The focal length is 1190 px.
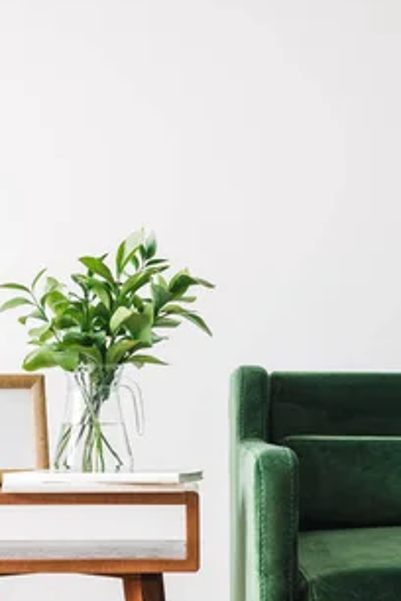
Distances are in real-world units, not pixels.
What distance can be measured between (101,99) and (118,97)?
37mm

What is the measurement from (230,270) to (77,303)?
2.12 ft

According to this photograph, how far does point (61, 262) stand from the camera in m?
2.51

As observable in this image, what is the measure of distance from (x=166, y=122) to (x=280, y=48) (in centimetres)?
29

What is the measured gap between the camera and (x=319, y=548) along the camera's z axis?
1.77 meters

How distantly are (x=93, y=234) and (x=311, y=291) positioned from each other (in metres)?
0.47

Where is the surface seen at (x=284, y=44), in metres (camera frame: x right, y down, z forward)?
(0.17, -0.53, 2.56)

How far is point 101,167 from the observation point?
2.53 meters

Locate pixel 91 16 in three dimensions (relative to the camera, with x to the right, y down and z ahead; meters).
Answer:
(-0.23, -0.59, 2.55)

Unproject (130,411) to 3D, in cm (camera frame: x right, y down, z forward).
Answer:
(-14, 22, 232)

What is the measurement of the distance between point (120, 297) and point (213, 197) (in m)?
0.65

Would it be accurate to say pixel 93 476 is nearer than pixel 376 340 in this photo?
Yes

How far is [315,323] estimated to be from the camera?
8.25ft

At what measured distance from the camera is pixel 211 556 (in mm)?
2442

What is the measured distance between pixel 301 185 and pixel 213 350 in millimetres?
393

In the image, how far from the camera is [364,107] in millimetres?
2551

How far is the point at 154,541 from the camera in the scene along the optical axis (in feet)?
5.85

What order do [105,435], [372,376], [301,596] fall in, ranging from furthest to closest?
[372,376] → [105,435] → [301,596]

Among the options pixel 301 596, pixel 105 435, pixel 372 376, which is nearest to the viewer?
pixel 301 596

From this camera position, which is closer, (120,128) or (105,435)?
(105,435)

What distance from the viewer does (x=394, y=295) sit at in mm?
2521

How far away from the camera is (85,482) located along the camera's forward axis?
1.73 meters

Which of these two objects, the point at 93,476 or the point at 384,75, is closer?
the point at 93,476
